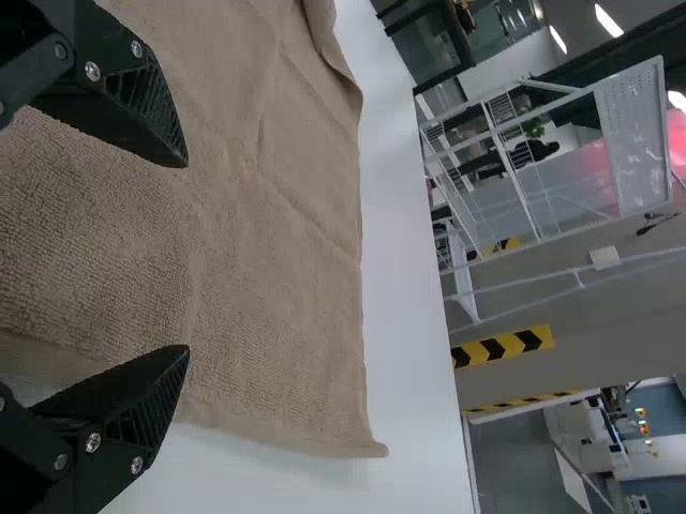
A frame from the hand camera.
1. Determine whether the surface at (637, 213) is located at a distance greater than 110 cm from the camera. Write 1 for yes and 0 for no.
1
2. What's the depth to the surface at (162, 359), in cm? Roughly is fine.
15 cm.
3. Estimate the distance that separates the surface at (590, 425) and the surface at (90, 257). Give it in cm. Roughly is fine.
724 cm.
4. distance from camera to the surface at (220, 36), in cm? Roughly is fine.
35 cm.
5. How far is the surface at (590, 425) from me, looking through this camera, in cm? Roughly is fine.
598 cm.
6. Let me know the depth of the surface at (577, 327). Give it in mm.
2073 mm.
